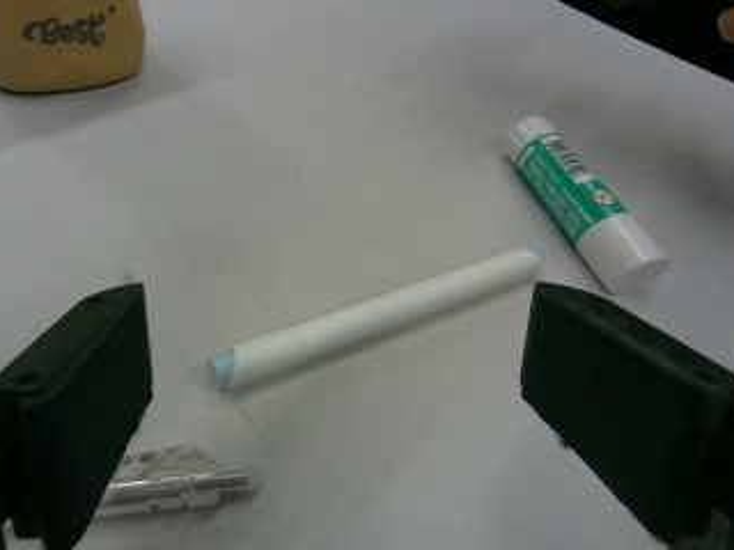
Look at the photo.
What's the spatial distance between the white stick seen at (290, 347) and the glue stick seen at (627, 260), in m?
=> About 0.149 m.
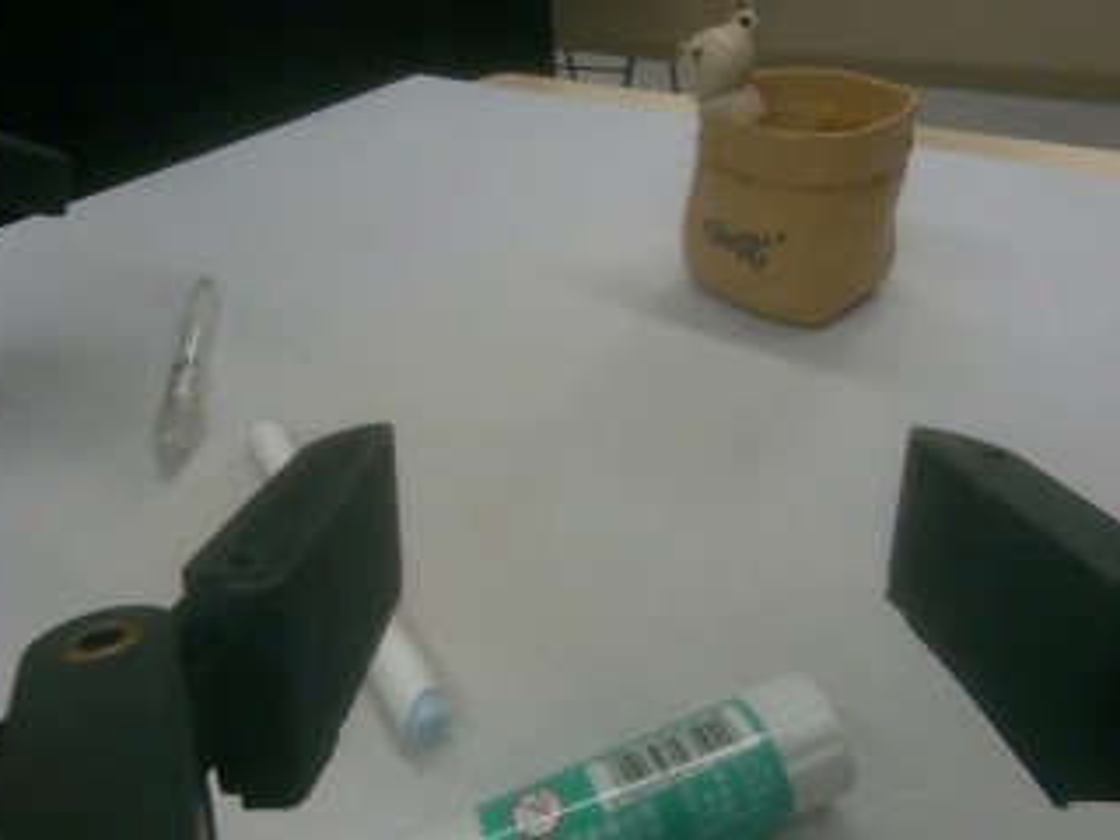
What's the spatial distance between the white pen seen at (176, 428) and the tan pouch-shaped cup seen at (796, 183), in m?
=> About 0.239 m.
